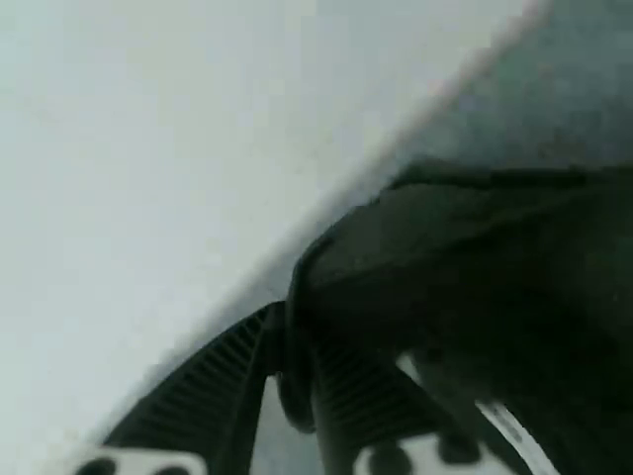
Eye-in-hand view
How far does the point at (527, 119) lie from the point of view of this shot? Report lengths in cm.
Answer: Around 27.0 centimeters
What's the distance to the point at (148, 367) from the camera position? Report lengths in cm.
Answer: Around 35.8 centimeters
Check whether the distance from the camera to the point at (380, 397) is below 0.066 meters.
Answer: No
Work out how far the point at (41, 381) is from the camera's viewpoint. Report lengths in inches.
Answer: Around 13.0 inches
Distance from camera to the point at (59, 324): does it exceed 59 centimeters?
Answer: No
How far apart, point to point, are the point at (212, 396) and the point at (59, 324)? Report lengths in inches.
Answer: Around 10.5 inches
